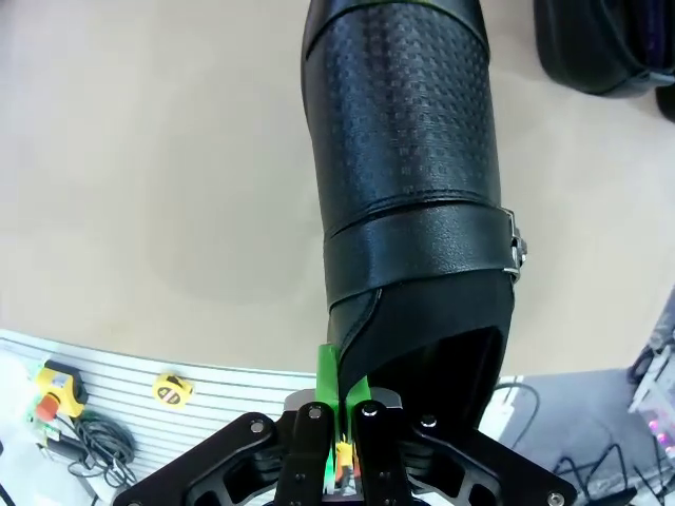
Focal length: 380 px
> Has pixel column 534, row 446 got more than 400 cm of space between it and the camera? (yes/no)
no
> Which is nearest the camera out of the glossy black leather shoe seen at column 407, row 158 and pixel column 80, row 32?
the glossy black leather shoe seen at column 407, row 158
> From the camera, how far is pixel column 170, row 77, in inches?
9.1 in
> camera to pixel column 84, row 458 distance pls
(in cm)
62.5 cm
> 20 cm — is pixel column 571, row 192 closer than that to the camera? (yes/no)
no
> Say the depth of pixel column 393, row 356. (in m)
0.104 m
